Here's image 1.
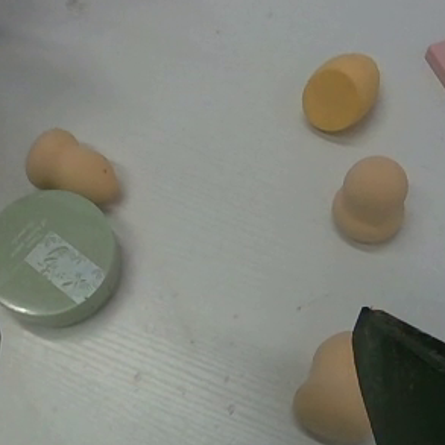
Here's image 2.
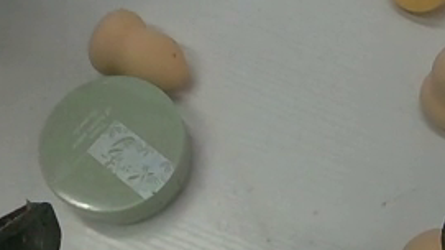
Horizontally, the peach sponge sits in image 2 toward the left.
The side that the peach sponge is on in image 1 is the left.
